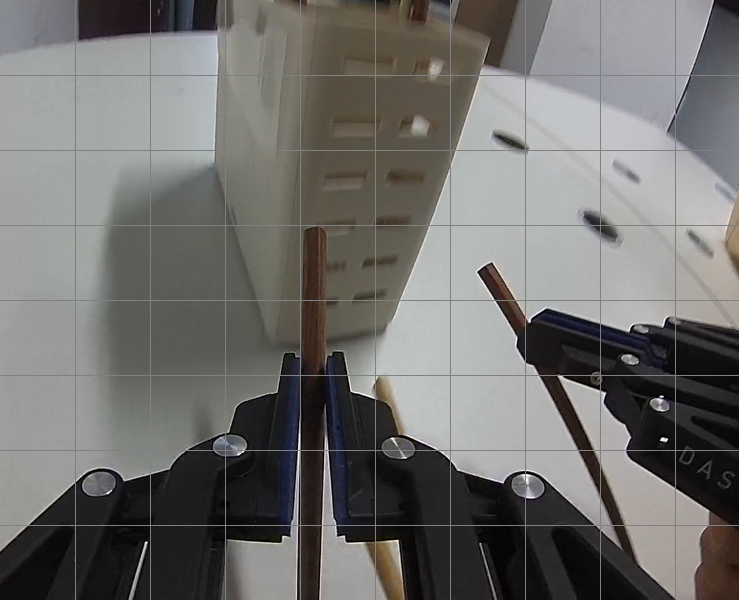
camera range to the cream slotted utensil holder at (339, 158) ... 6 inches
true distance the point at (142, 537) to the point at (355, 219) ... 6 inches
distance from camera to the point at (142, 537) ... 2 inches
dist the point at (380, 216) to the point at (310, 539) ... 5 inches
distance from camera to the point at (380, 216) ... 7 inches
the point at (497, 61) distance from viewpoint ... 81 inches
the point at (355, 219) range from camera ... 7 inches
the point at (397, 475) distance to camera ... 3 inches
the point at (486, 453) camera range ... 8 inches
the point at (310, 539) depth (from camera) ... 4 inches
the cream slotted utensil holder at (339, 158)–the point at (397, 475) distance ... 4 inches
